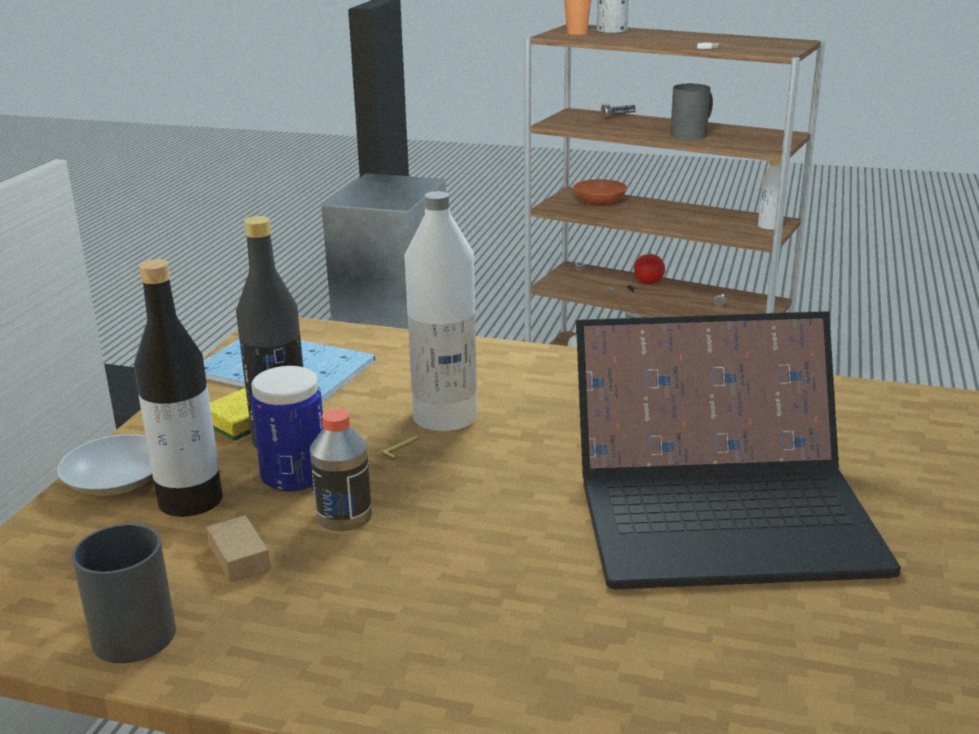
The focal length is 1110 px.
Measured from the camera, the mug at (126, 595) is 1.04 m away.
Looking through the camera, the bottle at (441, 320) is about 1.41 m away.
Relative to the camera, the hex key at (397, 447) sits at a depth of 1.44 m.
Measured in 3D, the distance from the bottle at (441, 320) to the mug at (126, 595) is 0.54 m.
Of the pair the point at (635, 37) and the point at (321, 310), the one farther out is the point at (321, 310).
